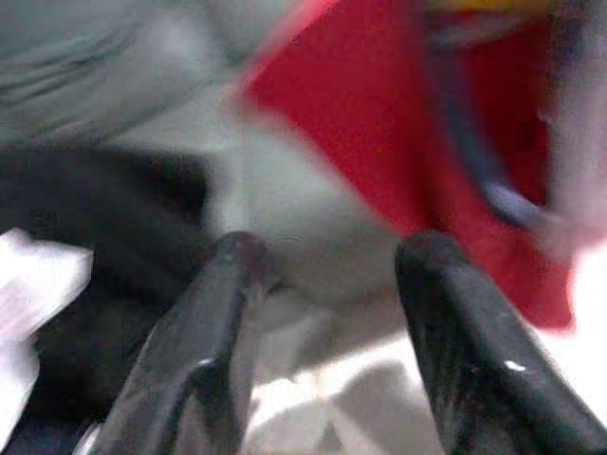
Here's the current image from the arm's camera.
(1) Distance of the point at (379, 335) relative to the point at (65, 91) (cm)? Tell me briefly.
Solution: roughly 85.4 cm
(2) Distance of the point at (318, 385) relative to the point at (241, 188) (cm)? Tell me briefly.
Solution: roughly 46.3 cm
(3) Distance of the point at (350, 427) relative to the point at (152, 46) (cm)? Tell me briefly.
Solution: roughly 85.8 cm
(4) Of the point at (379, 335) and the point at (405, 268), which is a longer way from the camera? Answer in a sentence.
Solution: The point at (379, 335) is deeper.
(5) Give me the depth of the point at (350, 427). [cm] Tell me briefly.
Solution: Roughly 69.6 cm from the viewpoint.
